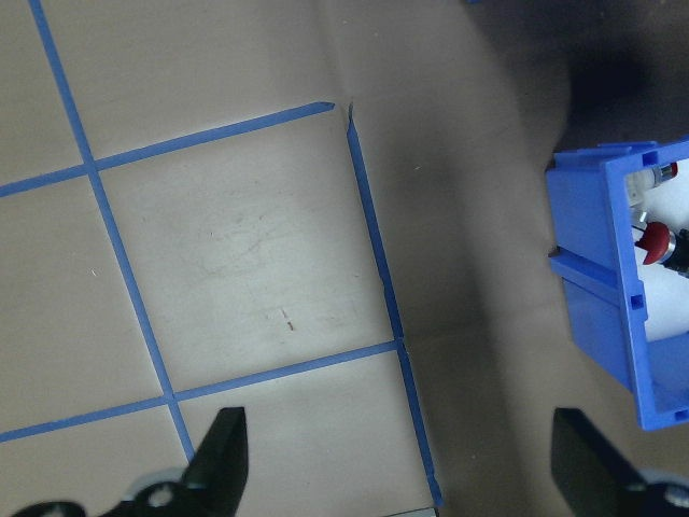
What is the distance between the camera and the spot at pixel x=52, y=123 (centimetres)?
approx. 44.9 cm
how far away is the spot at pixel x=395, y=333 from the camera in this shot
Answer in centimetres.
approx. 49.3 cm
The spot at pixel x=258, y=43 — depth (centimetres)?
approx. 43.7 cm
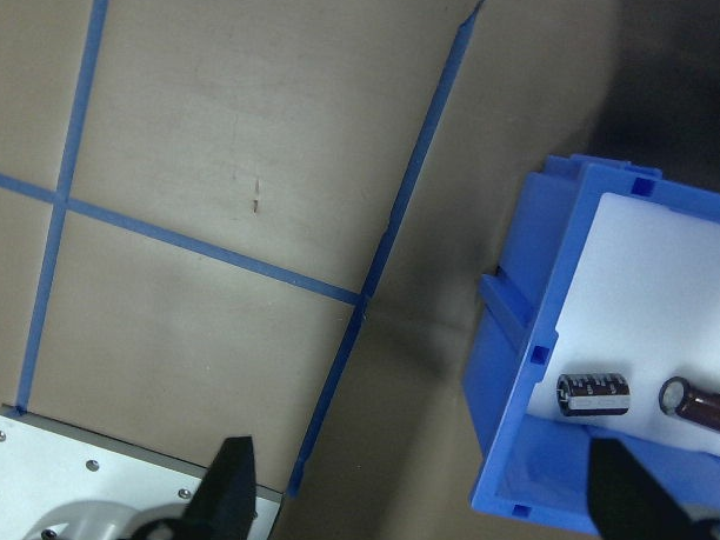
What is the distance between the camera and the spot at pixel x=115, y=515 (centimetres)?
approx. 45.0 cm
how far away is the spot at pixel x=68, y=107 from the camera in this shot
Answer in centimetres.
approx. 39.2 cm
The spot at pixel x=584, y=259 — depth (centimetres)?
approx. 38.4 cm
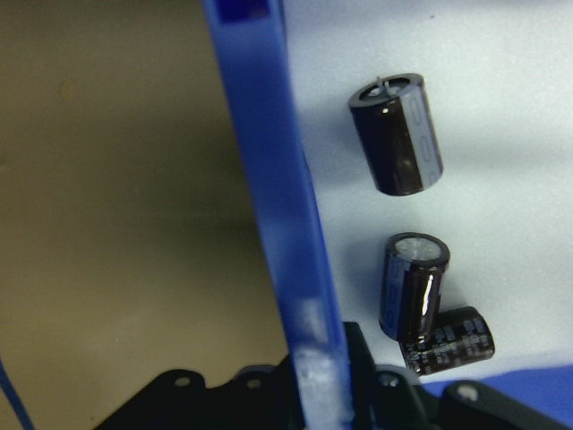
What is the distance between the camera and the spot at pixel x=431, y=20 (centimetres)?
approx. 17.4 cm
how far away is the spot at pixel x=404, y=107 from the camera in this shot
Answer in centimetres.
approx. 15.8 cm
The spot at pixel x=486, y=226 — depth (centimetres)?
approx. 22.0 cm
